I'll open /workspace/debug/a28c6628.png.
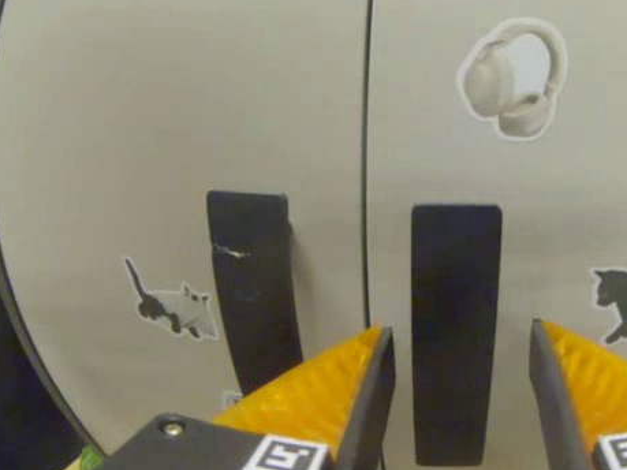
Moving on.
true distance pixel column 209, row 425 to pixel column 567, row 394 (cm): 8.7
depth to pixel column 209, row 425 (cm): 8.9
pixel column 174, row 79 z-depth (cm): 18.0
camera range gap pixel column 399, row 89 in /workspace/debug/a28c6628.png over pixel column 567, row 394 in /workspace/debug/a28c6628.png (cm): 6.0
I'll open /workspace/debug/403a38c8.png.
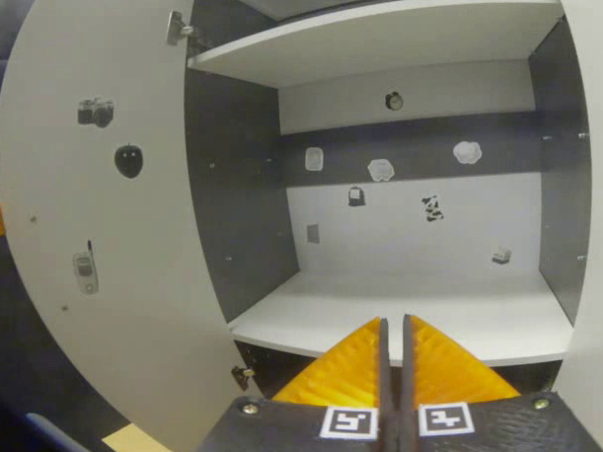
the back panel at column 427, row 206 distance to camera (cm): 57.3
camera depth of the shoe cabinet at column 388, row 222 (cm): 61.9
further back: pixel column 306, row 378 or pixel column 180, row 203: pixel column 180, row 203
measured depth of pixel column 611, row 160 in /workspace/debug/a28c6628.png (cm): 14.1
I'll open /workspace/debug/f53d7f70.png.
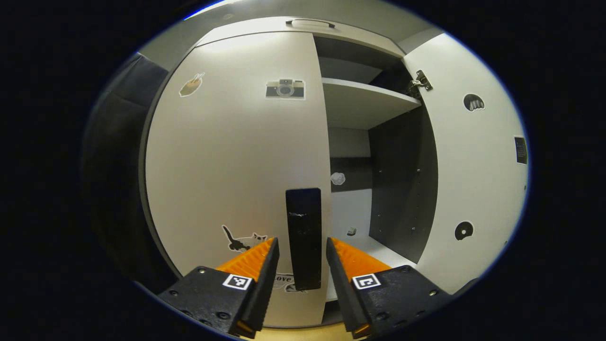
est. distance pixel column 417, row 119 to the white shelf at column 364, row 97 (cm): 13.9
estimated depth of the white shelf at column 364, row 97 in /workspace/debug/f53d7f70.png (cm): 23.5
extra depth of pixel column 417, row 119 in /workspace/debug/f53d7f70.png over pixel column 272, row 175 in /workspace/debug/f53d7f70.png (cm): 10.1
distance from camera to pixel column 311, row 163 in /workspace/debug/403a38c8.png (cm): 64.2
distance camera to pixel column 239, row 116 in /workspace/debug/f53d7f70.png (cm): 13.8
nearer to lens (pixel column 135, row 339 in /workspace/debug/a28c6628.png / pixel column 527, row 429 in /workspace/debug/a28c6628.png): pixel column 527, row 429 in /workspace/debug/a28c6628.png
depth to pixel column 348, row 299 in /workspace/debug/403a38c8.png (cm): 59.5
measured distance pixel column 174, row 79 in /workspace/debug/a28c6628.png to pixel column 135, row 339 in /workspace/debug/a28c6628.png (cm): 15.6
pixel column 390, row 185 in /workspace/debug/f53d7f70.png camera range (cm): 38.0
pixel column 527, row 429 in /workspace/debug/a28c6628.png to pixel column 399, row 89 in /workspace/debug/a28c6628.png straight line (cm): 19.4
